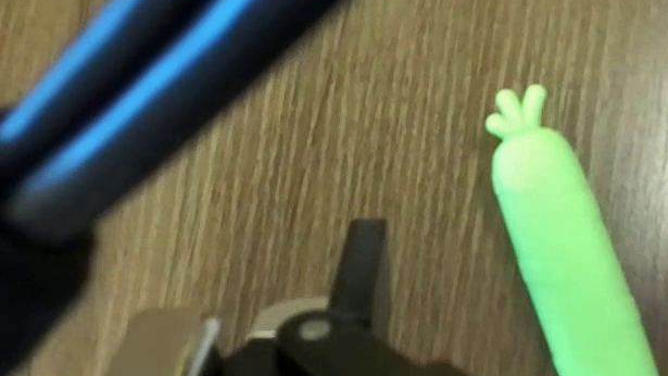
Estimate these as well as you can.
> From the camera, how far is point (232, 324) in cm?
21.1 cm
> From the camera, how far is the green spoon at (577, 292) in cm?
18.0 cm
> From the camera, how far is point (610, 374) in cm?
17.5 cm
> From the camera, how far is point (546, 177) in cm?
18.6 cm
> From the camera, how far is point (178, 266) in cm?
21.7 cm
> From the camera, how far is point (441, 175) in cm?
20.2 cm
